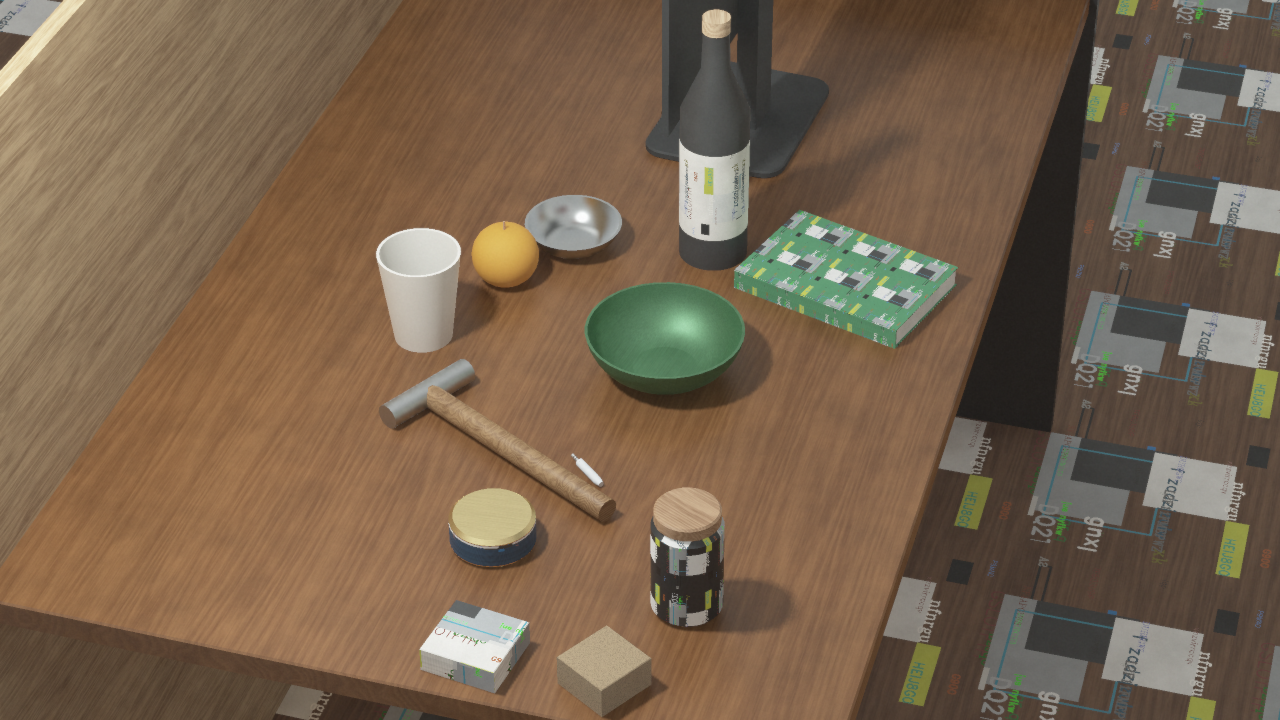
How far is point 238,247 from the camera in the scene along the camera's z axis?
3.162m

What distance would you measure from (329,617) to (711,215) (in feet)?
2.220

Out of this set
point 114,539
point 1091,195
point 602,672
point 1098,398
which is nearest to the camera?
point 602,672

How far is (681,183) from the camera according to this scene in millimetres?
3084

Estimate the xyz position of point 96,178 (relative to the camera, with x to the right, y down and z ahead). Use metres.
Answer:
(-0.538, -0.180, 2.798)

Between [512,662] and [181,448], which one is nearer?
[512,662]

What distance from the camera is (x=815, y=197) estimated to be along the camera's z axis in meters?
3.237

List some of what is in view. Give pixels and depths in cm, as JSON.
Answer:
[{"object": "bowl", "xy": [573, 225], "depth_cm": 318.4}, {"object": "bottle", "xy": [714, 157], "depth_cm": 303.3}]

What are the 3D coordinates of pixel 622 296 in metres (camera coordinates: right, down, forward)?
(-0.019, -0.068, 3.007)

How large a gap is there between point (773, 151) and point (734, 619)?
790 millimetres

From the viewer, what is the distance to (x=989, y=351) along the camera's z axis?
3976 millimetres

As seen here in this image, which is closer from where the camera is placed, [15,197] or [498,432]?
[15,197]

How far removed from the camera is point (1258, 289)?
14.114ft

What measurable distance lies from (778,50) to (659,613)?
1.044m

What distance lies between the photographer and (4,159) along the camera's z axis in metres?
2.599

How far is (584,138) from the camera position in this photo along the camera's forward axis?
10.945 feet

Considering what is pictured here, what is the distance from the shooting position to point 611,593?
2.706m

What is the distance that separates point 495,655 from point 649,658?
0.142 metres
